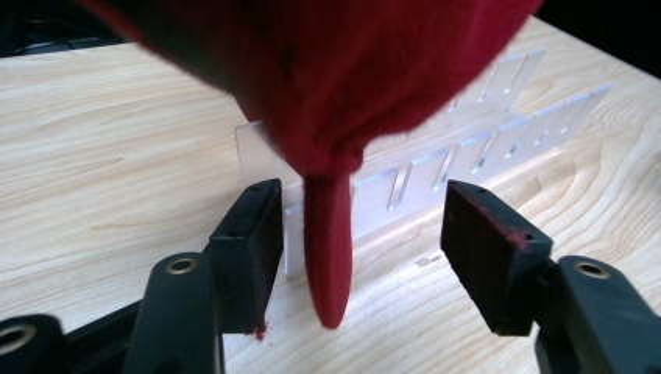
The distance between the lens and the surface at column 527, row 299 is 73 millimetres.
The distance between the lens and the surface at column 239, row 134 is 190 millimetres.
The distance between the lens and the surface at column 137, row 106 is 289 millimetres.
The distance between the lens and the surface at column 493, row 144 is 228 millimetres.
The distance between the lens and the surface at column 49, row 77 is 301 millimetres.
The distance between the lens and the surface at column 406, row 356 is 182 millimetres.
